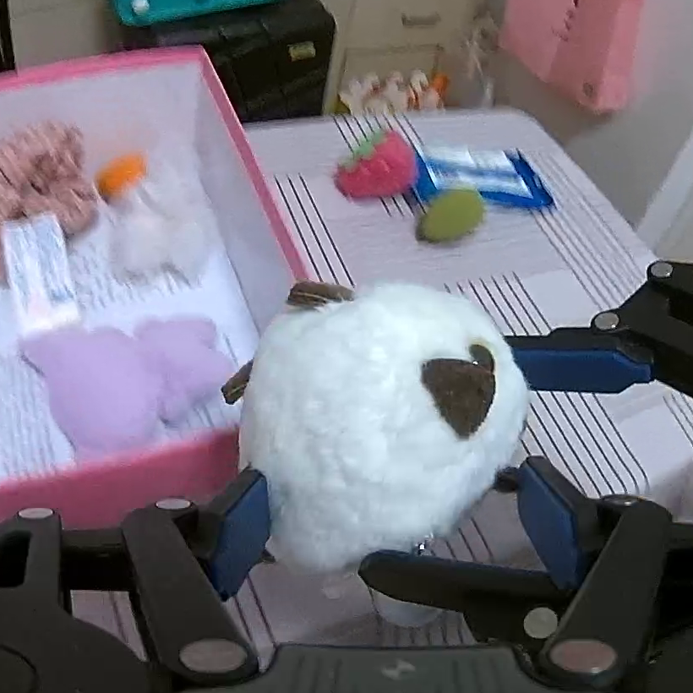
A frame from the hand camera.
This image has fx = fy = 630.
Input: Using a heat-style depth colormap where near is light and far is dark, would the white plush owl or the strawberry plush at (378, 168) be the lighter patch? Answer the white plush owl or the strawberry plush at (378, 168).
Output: The white plush owl
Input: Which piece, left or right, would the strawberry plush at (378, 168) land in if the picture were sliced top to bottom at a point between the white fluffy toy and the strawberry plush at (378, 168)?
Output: Right
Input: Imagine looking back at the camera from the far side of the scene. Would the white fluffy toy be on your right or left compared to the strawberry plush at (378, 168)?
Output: Right
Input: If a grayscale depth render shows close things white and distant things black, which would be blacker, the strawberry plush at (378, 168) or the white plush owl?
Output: The strawberry plush
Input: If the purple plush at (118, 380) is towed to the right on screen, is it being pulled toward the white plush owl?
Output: Yes
